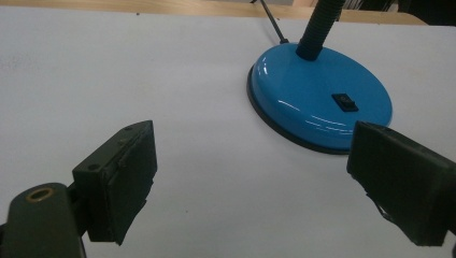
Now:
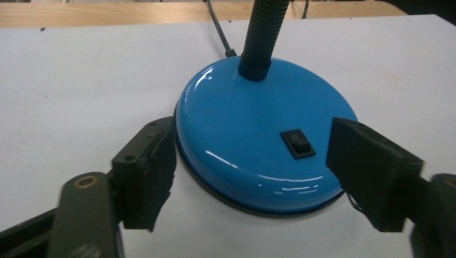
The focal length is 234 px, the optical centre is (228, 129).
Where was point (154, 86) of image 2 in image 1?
[226, 61]
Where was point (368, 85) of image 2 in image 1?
[395, 76]
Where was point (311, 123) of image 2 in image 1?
[353, 91]
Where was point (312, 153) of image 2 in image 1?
[356, 109]
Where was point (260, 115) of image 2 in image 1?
[315, 82]
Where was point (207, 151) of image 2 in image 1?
[278, 100]
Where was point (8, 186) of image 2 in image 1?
[139, 113]
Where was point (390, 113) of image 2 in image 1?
[414, 98]
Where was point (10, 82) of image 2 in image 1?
[123, 48]
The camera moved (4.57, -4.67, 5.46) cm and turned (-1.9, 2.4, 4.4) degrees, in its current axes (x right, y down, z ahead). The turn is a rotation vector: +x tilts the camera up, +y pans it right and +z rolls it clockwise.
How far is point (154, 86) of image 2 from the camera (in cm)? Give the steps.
Match in image 1: (226, 61)
Lens distortion: small
Without the rotation = (226, 61) rotated by (1.9, -2.4, -4.4) degrees = (211, 53)
Parallax in x = 211 - 154 = 57 px
Pixels from centre = 211 - 228 = -17 px
Depth = (focal length * move right - pixels from centre * move ahead) / parallax = (234 * 4.57 - (-17) * 5.46) / 57 = (1069.38 - (-92.82)) / 57 = 1162.2 / 57 = 20.4 cm
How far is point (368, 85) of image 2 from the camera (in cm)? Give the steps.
Match in image 1: (395, 76)
Lens distortion: small
Without the rotation = (395, 76) rotated by (1.9, -2.4, -4.4) degrees = (377, 57)
Parallax in y = 57 - 85 = -28 px
Pixels from centre = 57 - 129 = -72 px
Depth = (focal length * move down - pixels from centre * move ahead) / parallax = (234 * (-4.67) - (-72) * 5.46) / (-28) = (-1092.78 - (-393.12)) / (-28) = -699.66 / (-28) = 25.0 cm
